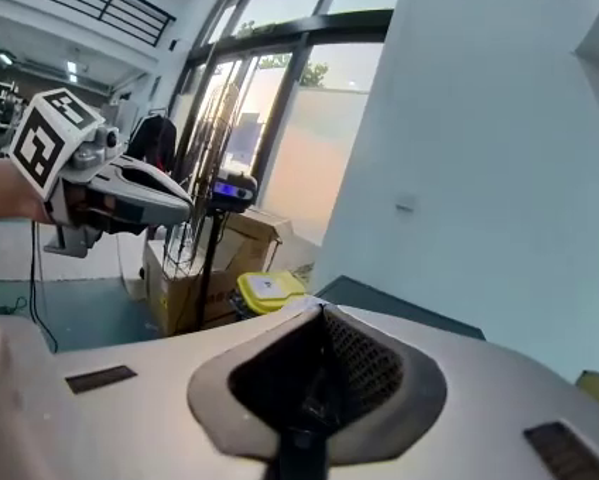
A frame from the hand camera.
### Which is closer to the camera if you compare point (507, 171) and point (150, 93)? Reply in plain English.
Measured from the camera, the closer of point (507, 171) and point (150, 93) is point (507, 171).

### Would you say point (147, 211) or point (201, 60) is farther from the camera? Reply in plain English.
Between point (201, 60) and point (147, 211), the one that lies farther from the camera is point (201, 60).

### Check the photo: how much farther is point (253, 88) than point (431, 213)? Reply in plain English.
The additional distance from the camera to point (253, 88), beyond point (431, 213), is 1022 millimetres.

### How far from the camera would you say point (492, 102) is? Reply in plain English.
The camera sees point (492, 102) at a depth of 666 millimetres.

